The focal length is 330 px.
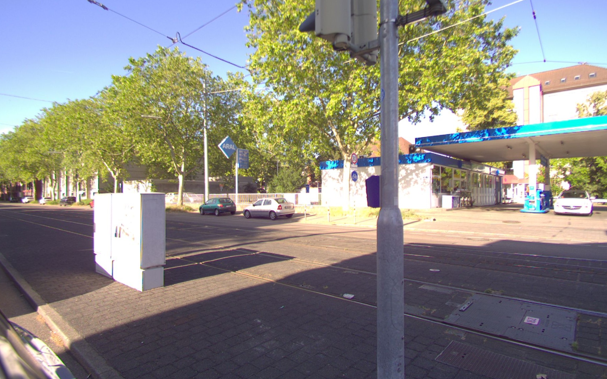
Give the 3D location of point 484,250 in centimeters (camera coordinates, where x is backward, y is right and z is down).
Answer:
(-779, 430, 142)

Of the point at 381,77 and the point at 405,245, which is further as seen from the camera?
the point at 405,245

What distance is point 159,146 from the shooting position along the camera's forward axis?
117 ft

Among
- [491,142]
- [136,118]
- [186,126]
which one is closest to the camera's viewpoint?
[491,142]

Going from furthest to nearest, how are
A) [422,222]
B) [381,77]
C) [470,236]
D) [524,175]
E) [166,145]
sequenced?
[524,175] → [166,145] → [422,222] → [470,236] → [381,77]

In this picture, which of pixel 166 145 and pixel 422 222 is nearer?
pixel 422 222

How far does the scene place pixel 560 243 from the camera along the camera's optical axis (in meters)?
9.56

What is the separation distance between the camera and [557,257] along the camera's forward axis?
22.6ft

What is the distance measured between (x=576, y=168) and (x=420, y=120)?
2940 centimetres

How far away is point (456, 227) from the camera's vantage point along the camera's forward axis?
14.7 meters

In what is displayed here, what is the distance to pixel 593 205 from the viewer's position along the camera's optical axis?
18.3m

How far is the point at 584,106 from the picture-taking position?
147ft

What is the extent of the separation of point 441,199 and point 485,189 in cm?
1353

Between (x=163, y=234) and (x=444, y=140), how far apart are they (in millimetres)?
20976

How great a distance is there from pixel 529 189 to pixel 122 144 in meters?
53.6

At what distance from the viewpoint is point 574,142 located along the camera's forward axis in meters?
21.7

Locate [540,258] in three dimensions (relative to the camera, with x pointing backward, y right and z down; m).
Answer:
(-6.87, 4.97, 1.41)

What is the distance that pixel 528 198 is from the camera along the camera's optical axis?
4205 centimetres

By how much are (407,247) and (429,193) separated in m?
15.5

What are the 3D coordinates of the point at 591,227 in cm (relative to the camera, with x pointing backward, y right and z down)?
(-1380, 1213, 154)

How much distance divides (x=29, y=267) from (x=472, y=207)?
2762 centimetres

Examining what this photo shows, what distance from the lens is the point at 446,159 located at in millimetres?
25045

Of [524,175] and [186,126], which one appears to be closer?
[186,126]
